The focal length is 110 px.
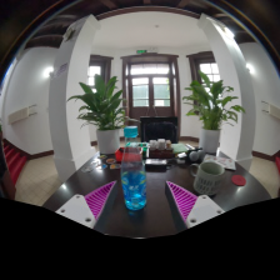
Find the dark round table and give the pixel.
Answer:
(140, 215)

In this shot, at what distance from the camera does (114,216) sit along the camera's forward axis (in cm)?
22.2

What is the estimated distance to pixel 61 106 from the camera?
44.90 inches

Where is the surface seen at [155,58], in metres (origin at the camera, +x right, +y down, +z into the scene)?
(0.507, -2.759, 2.916)

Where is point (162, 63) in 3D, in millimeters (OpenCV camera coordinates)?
(755, -2717, 3137)

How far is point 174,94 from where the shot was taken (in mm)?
3361

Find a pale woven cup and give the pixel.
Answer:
(209,178)

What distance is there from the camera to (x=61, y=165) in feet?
4.711

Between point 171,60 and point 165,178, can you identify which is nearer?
point 165,178

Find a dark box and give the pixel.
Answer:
[155, 164]

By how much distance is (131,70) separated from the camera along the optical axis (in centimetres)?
334.6

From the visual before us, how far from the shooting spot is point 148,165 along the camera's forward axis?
0.474 m

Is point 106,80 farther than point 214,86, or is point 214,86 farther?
point 106,80

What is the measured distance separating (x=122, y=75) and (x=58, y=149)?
302.2 centimetres

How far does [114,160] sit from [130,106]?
11.315 ft

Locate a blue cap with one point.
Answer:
(131, 130)

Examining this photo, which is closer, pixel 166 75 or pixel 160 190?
pixel 160 190

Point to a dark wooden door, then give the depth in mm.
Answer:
(153, 91), 3522 mm

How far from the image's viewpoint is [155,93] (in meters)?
3.528

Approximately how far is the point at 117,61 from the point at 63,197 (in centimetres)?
406.0

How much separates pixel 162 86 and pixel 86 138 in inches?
118.23

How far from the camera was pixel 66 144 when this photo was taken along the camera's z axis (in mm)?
1344

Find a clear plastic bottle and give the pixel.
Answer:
[133, 179]
